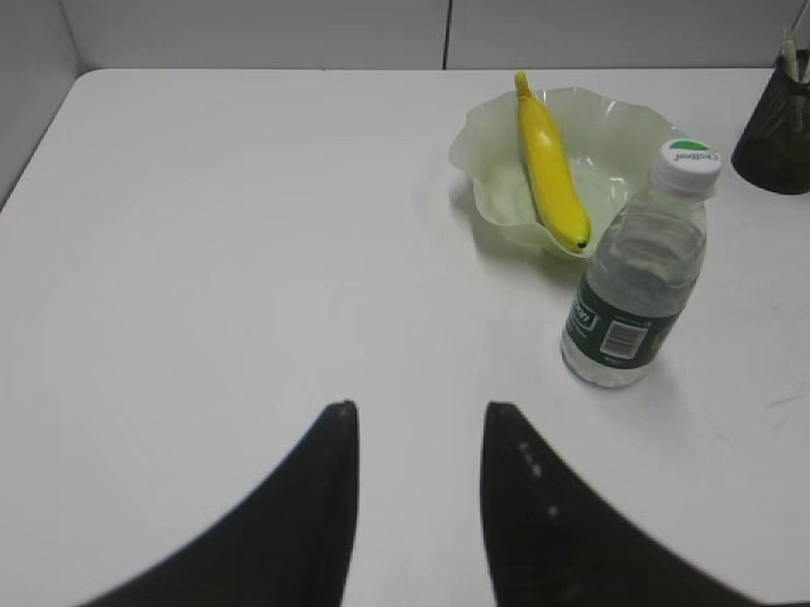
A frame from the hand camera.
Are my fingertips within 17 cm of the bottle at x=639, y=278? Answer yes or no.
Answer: no
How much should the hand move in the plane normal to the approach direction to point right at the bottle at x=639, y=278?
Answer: right 12.7 cm and down 4.8 cm
